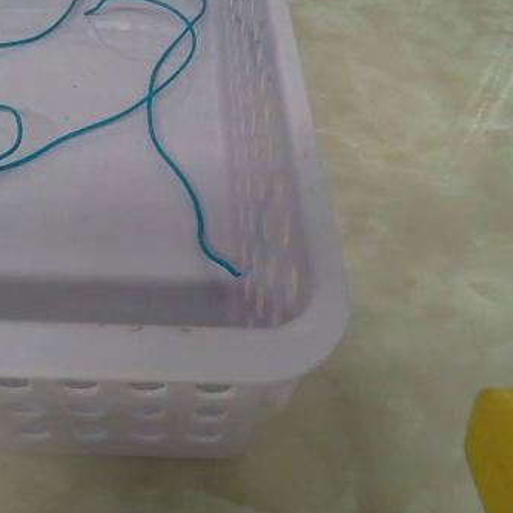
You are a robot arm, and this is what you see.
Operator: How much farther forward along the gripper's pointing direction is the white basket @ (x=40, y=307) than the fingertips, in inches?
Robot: The white basket @ (x=40, y=307) is 3.8 inches ahead.
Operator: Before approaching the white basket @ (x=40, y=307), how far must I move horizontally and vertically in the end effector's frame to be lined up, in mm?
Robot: It's 43 millimeters left and 50 millimeters down.
